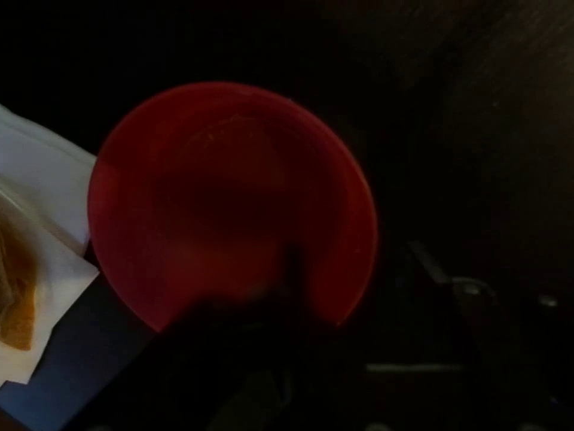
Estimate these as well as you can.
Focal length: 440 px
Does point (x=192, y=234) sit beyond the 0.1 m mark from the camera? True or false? True
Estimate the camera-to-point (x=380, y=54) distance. 0.19 m
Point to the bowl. (x=228, y=179)
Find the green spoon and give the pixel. No green spoon visible
